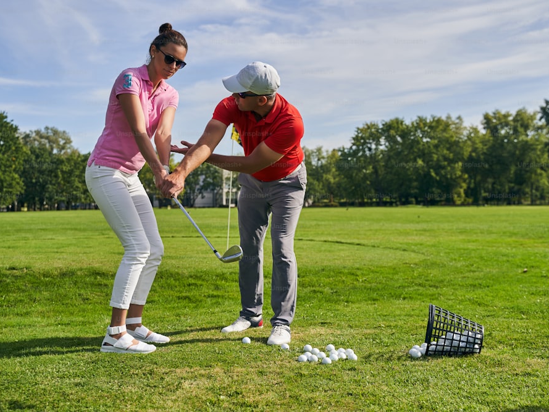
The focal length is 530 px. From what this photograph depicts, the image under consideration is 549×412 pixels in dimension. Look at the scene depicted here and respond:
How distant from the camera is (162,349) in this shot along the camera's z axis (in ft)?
15.2

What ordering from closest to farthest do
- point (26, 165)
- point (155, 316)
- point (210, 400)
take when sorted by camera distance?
point (210, 400) < point (155, 316) < point (26, 165)

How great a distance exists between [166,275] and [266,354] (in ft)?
16.5

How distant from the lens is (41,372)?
399 centimetres

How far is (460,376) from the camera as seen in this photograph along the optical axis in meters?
3.89

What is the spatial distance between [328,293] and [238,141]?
6.41m

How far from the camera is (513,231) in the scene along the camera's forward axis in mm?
20223

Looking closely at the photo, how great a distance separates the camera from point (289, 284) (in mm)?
5248

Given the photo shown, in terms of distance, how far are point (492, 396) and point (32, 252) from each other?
10.7 m

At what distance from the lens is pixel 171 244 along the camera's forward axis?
14.7 metres

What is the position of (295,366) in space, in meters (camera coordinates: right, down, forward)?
(0.16, 1.25, 4.14)

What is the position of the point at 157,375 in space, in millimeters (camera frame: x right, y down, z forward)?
(-855, 1240, 3914)

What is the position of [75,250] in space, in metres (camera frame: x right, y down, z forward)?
(-4.66, 1.04, 12.52)

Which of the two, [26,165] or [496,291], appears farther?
[26,165]

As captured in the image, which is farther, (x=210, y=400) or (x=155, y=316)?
(x=155, y=316)

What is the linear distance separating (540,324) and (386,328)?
5.87ft

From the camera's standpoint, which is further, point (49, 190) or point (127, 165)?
point (49, 190)

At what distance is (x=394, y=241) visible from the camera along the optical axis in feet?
51.4

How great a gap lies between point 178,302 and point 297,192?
130 inches

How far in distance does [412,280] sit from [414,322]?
319 cm

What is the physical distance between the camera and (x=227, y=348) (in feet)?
15.4

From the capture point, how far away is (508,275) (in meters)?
9.74

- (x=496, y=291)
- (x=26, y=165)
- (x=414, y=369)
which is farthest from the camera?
(x=26, y=165)
